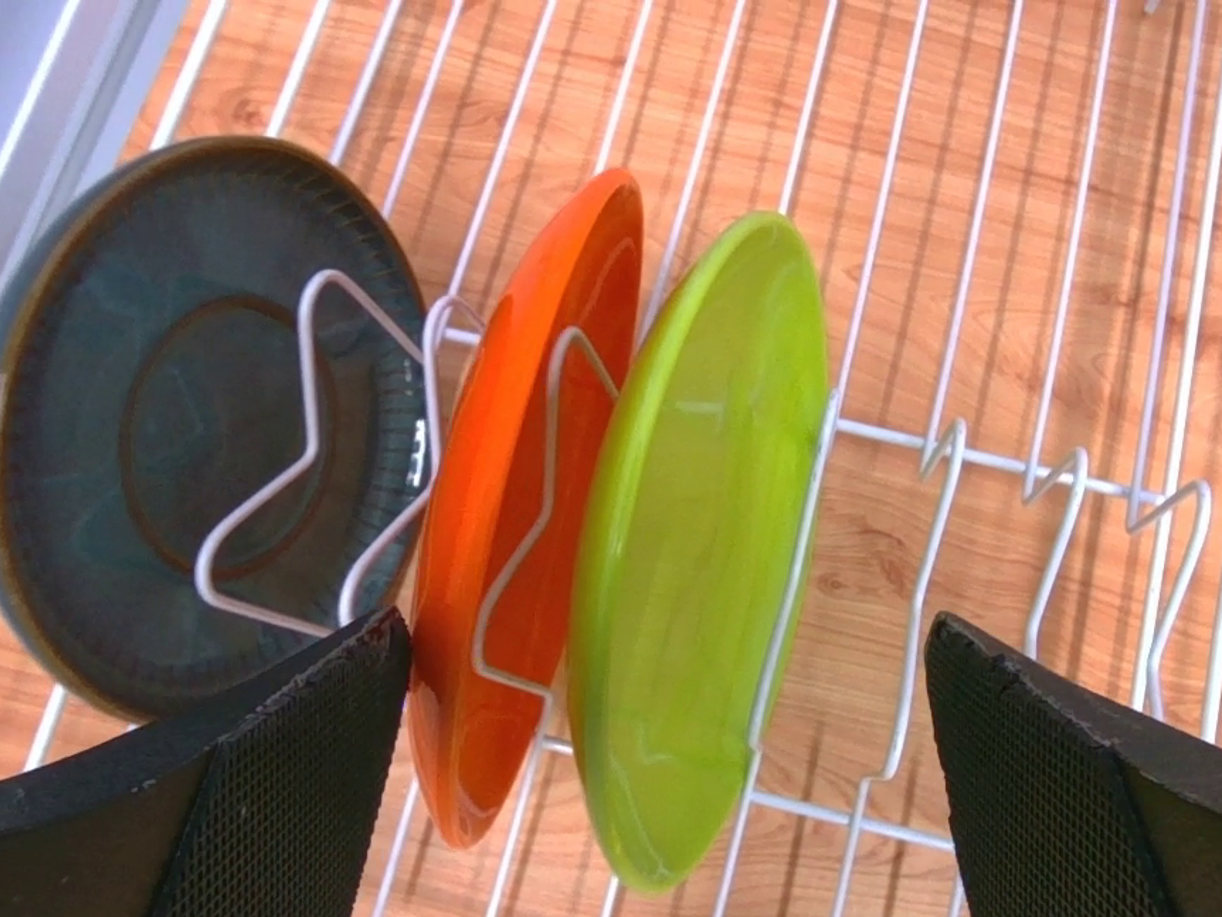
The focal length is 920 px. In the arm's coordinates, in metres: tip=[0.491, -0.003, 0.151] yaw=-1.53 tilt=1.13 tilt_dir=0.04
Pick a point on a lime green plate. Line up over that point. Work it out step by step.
Lime green plate: pixel (634, 720)
Spot straight below the gripper: (663, 654)
Error right in the image ≈ -0.005 m
Error up in the image ≈ -0.013 m
Image right, in the arm's axes = (cos(yaw), sin(yaw)) = (cos(-1.53), sin(-1.53)) = (0.041, -0.999)
Image up, in the arm's axes = (-sin(yaw), cos(yaw)) = (0.999, 0.041)
Move = error right × image right + error up × image up = -0.005 × (0.041, -0.999) + (-0.013) × (0.999, 0.041) = (-0.013, 0.004) m
Goal = tip + move = (0.491, -0.003) + (-0.013, 0.004) = (0.478, 0.001) m
Distance to move = √((-0.013)² + 0.004²) = 0.014 m
Lined up to begin with (within 0.02 m)? 0.014 < 0.02, so yes
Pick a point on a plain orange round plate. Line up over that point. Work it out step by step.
Plain orange round plate: pixel (469, 512)
Spot straight below the gripper: (663, 654)
Error right in the image ≈ -0.032 m
Error up in the image ≈ 0.019 m
Image right, in the arm's axes = (cos(yaw), sin(yaw)) = (cos(-1.53), sin(-1.53)) = (0.041, -0.999)
Image up, in the arm's axes = (-sin(yaw), cos(yaw)) = (0.999, 0.041)
Move = error right × image right + error up × image up = -0.032 × (0.041, -0.999) + 0.019 × (0.999, 0.041) = (0.018, 0.033) m
Goal = tip + move = (0.491, -0.003) + (0.018, 0.033) = (0.509, 0.030) m
Distance to move = √(0.018² + 0.033²) = 0.038 m
Lined up to begin with (within 0.02 m)? 0.038 ≥ 0.02, so no
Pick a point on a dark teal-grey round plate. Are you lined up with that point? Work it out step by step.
Dark teal-grey round plate: pixel (136, 398)
Spot straight below the gripper: (663, 654)
Error right in the image ≈ -0.110 m
Error up in the image ≈ 0.051 m
Image right, in the arm's axes = (cos(yaw), sin(yaw)) = (cos(-1.53), sin(-1.53)) = (0.041, -0.999)
Image up, in the arm's axes = (-sin(yaw), cos(yaw)) = (0.999, 0.041)
Move = error right × image right + error up × image up = -0.110 × (0.041, -0.999) + 0.051 × (0.999, 0.041) = (0.046, 0.112) m
Goal = tip + move = (0.491, -0.003) + (0.046, 0.112) = (0.537, 0.109) m
Distance to move = √(0.046² + 0.112²) = 0.121 m
Lined up (within 0.02 m)? 0.121 ≥ 0.02, so no
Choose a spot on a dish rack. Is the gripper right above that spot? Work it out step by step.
Dish rack: pixel (1088, 189)
Spot straight below the gripper: (663, 654)
Error right in the image ≈ 0.146 m
Error up in the image ≈ 0.173 m
Image right, in the arm's axes = (cos(yaw), sin(yaw)) = (cos(-1.53), sin(-1.53)) = (0.041, -0.999)
Image up, in the arm's axes = (-sin(yaw), cos(yaw)) = (0.999, 0.041)
Move = error right × image right + error up × image up = 0.146 × (0.041, -0.999) + 0.173 × (0.999, 0.041) = (0.179, -0.139) m
Goal = tip + move = (0.491, -0.003) + (0.179, -0.139) = (0.670, -0.142) m
Distance to move = √(0.179² + (-0.139)²) = 0.227 m
Lined up (within 0.02 m)? 0.227 ≥ 0.02, so no
